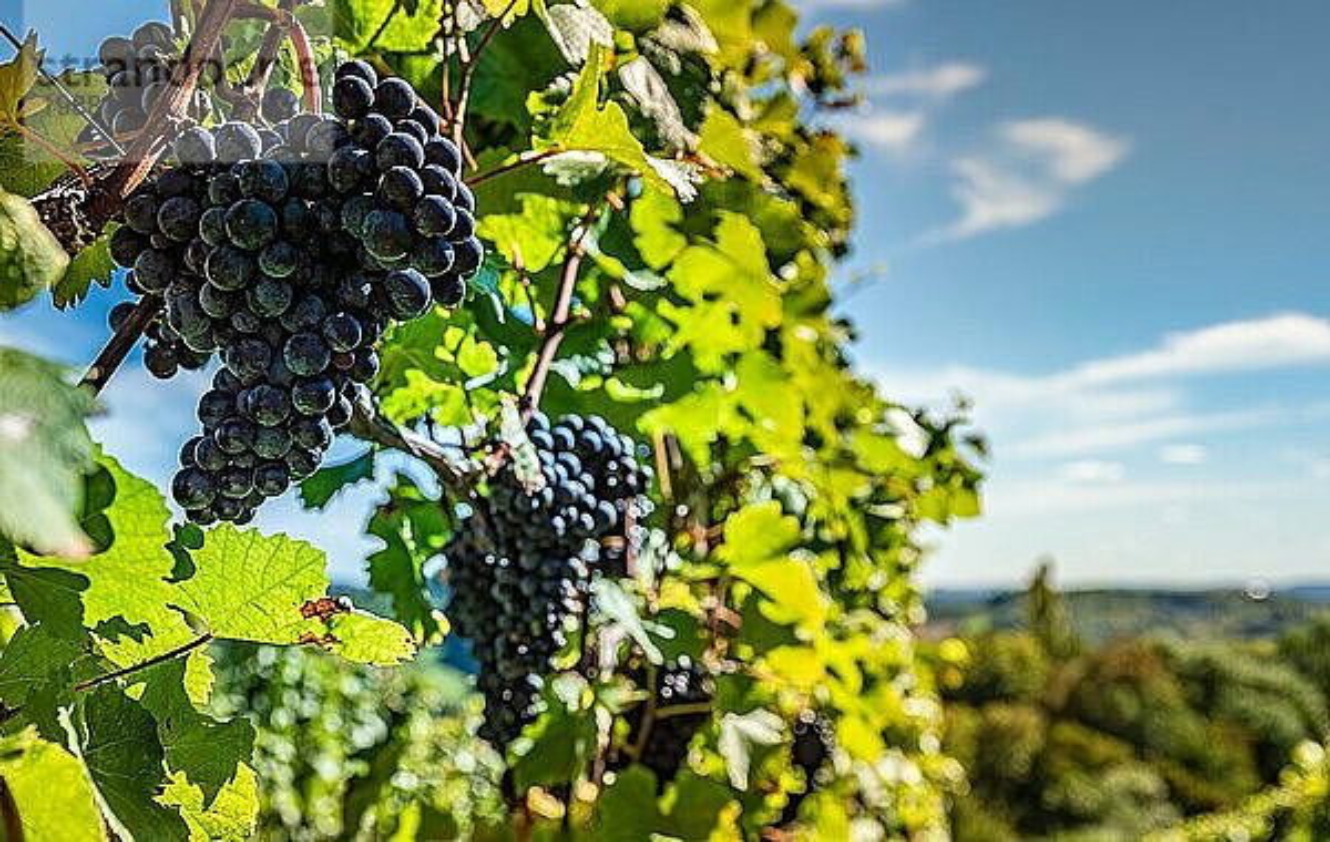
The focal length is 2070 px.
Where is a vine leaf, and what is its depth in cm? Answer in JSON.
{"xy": [278, 597], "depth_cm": 74.0}
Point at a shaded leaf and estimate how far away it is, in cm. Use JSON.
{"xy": [85, 273], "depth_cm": 80.3}
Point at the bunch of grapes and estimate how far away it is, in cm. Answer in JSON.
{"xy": [267, 298], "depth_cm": 72.1}
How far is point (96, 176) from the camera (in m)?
0.732
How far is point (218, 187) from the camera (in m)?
0.720
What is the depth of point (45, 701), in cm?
68.1
